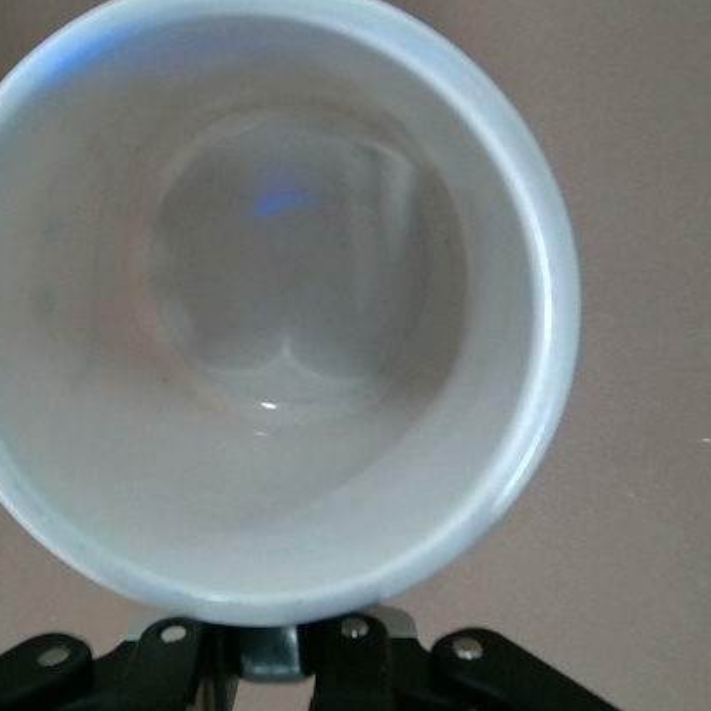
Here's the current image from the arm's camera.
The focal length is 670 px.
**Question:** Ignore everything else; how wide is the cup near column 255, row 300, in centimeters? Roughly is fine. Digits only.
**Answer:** 10

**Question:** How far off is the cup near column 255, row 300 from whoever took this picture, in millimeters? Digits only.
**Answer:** 182

